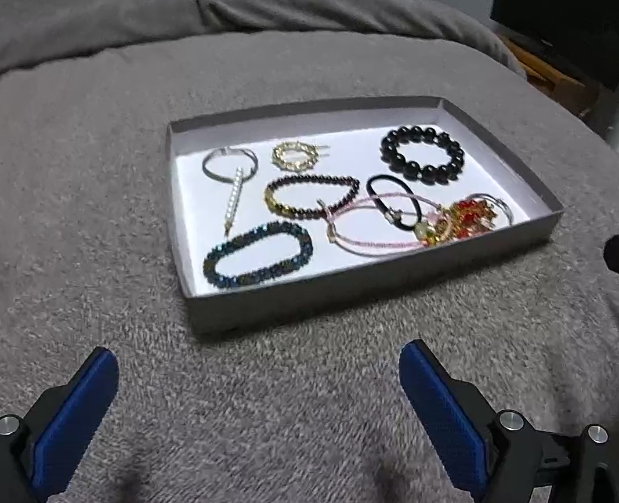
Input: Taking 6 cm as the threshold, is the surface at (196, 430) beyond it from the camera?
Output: Yep
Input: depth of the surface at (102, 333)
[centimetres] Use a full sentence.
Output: Seen from the camera, the surface at (102, 333) lies at a depth of 17.6 cm.
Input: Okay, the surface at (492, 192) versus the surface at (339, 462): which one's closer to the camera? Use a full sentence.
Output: Between the surface at (492, 192) and the surface at (339, 462), the lens is nearest to the surface at (339, 462).
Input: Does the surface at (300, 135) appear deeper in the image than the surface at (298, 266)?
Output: Yep
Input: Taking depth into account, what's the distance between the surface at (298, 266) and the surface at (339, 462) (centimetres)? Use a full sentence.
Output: The surface at (298, 266) and the surface at (339, 462) are 11.8 cm apart.
